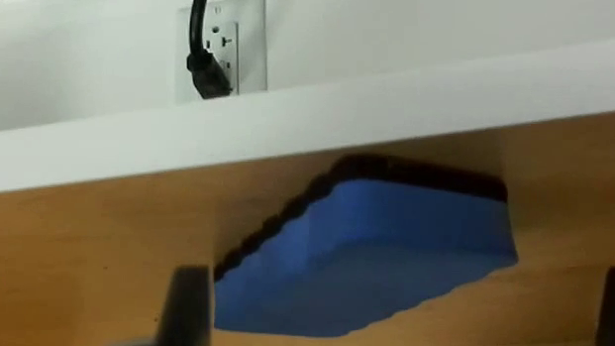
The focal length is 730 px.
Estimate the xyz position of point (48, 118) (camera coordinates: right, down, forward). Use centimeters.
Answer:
(-20.9, -4.4, 57.6)

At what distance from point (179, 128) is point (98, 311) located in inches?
6.28

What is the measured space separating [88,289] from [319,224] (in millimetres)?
138

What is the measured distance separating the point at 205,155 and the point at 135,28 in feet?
1.435

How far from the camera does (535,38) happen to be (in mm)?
518

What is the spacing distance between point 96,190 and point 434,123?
91 millimetres

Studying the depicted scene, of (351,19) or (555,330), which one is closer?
(555,330)

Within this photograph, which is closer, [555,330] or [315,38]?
[555,330]

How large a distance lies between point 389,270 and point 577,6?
39.3 cm

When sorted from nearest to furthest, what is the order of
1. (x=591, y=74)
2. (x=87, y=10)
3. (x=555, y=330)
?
1. (x=591, y=74)
2. (x=555, y=330)
3. (x=87, y=10)

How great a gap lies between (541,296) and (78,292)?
194 mm

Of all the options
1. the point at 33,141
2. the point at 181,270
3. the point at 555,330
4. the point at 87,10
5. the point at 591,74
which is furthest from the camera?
the point at 87,10

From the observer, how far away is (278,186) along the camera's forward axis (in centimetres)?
19.6

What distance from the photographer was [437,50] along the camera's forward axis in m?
0.531

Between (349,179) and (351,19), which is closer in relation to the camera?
(349,179)

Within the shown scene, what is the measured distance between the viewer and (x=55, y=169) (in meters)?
0.192

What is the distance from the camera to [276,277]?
208 millimetres

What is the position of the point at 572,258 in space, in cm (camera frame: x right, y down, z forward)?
(9.4, 3.0, 26.2)

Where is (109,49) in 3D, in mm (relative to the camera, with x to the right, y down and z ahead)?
(-161, -100, 588)

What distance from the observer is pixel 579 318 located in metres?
0.352

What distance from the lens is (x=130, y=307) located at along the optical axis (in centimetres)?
31.3

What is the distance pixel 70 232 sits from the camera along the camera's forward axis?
225 millimetres

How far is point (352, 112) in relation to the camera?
0.584ft
